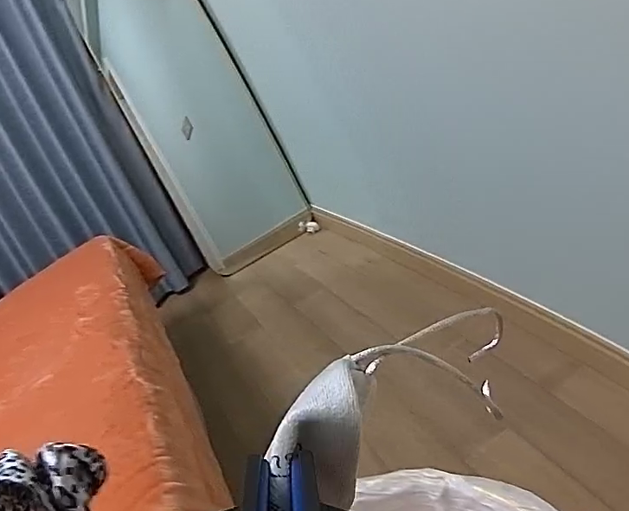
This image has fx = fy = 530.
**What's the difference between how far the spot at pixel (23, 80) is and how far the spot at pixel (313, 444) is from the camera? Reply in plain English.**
by 64.6 inches

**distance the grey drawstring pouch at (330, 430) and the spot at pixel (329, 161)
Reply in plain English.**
It's about 70.9 inches.

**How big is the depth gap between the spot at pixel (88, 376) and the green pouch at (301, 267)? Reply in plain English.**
This image doesn't seem to have a green pouch in it.

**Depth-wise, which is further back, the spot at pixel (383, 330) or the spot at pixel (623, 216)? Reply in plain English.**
Probably the spot at pixel (383, 330).

